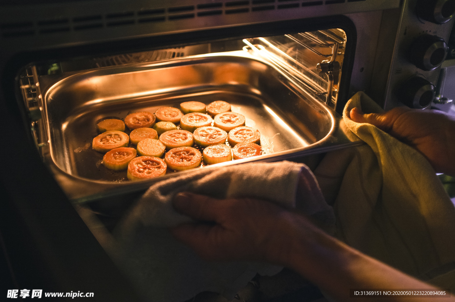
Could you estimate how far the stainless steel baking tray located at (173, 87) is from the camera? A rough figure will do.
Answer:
673 millimeters
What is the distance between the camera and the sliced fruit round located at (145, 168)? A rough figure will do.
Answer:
519 millimeters
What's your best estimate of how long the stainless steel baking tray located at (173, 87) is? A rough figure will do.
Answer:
390 millimeters
